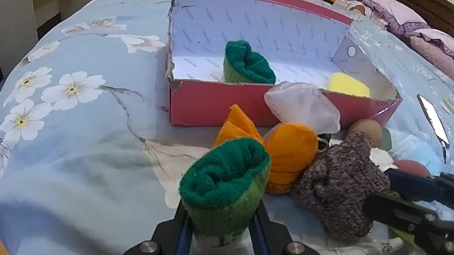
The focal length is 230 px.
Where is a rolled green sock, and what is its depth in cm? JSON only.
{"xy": [225, 184], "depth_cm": 9.4}
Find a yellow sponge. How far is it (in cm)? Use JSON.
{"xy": [349, 85], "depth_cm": 26.0}
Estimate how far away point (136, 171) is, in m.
0.159
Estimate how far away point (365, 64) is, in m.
0.284
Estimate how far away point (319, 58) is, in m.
0.347
